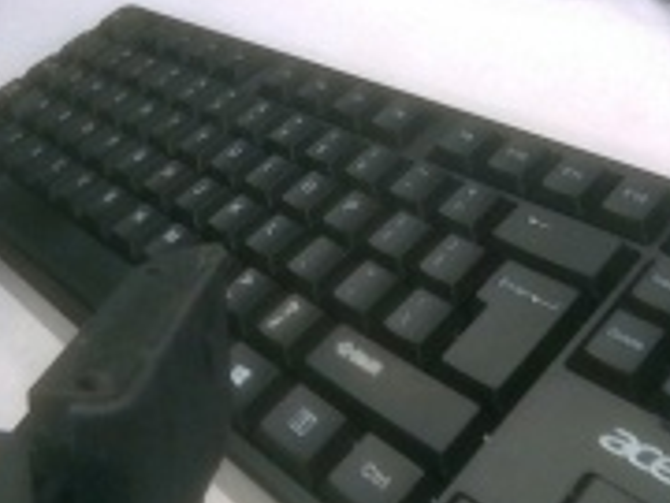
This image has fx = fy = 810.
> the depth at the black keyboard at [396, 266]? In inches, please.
8.6
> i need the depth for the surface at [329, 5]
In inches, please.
14.9
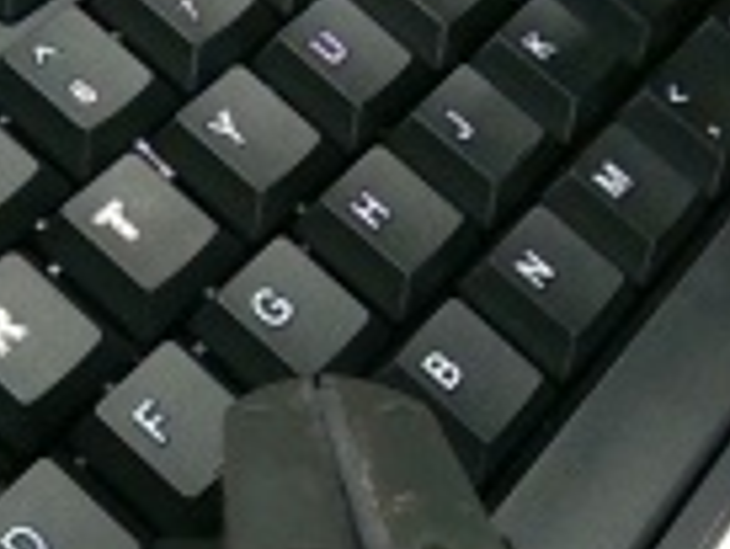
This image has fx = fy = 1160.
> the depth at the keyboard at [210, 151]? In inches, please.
5.4
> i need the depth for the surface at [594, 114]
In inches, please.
6.4
